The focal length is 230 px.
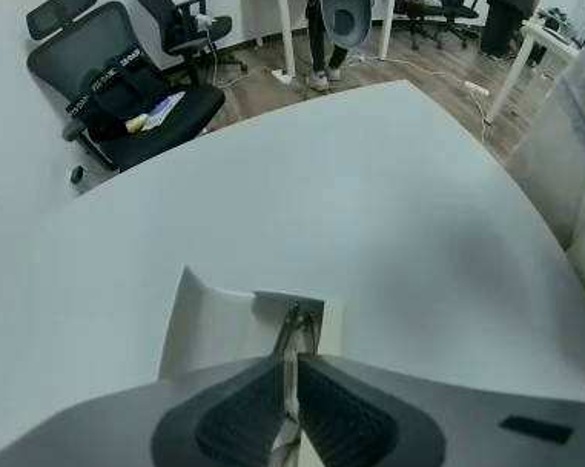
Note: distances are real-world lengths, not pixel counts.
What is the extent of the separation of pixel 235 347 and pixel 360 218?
0.139 m

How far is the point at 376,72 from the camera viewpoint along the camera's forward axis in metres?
1.658

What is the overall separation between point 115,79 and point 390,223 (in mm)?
1186

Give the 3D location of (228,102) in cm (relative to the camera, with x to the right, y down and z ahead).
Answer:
(-50.1, -104.2, 165.1)

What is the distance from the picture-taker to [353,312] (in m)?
0.155

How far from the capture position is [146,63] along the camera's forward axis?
0.811 meters

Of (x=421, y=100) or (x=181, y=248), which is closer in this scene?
(x=181, y=248)

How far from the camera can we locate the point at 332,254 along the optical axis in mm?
177

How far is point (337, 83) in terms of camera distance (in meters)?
1.610

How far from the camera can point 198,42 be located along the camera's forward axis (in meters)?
0.737

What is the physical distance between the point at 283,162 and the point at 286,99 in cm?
165.3

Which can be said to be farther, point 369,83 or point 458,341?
point 369,83

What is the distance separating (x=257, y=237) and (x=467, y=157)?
23.5 centimetres

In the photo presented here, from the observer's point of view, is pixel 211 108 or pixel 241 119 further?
pixel 241 119

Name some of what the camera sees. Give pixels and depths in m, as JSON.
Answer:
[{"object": "single case", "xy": [231, 324], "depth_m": 0.158}]

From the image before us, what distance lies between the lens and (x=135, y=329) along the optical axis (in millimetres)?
160

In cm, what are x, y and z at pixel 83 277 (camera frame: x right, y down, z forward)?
(-21.4, 4.4, 18.5)

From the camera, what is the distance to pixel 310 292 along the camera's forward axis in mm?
164
